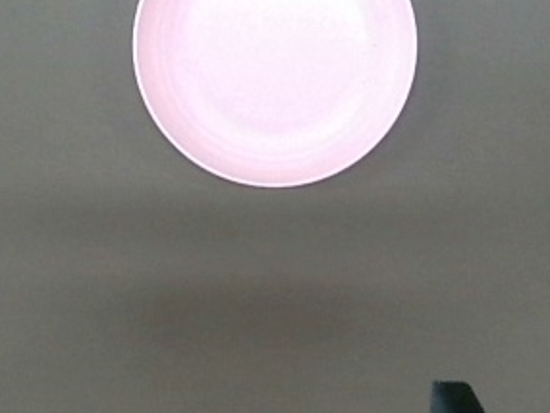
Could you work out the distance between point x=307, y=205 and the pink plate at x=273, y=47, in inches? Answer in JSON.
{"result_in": 4.7}
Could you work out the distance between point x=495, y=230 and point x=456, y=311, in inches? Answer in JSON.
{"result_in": 2.7}
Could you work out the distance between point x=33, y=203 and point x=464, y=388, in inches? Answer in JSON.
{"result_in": 18.3}
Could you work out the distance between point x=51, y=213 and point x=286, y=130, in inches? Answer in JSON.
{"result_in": 7.4}
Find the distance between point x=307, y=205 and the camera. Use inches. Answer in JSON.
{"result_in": 22.1}
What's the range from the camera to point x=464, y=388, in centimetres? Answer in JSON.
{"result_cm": 14.9}
